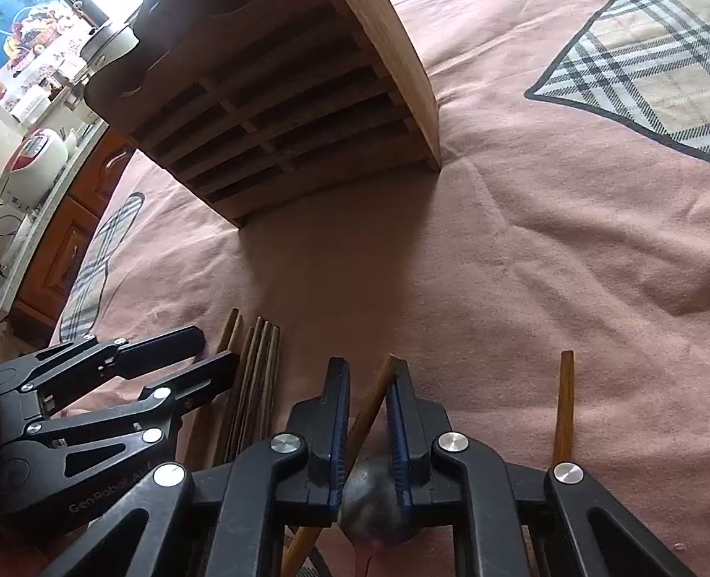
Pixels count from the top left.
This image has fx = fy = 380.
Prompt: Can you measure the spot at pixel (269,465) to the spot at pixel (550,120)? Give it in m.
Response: That's roughly 0.180 m.

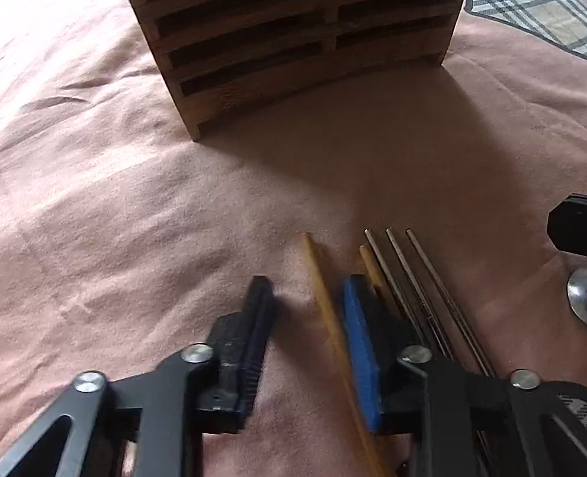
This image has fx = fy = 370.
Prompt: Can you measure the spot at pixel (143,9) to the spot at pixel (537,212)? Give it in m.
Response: That's roughly 0.172 m.

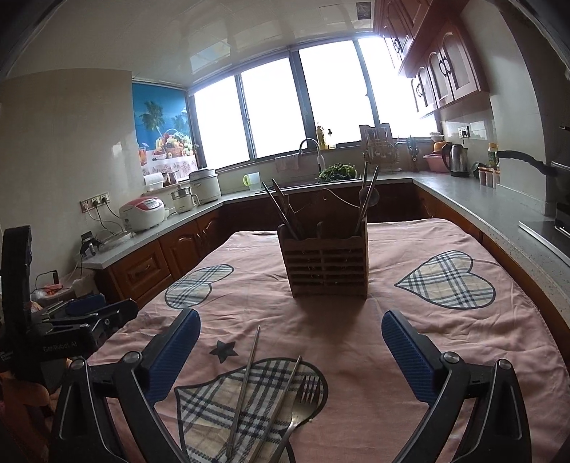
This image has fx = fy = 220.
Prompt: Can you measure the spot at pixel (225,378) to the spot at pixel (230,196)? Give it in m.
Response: That's roughly 1.913 m.

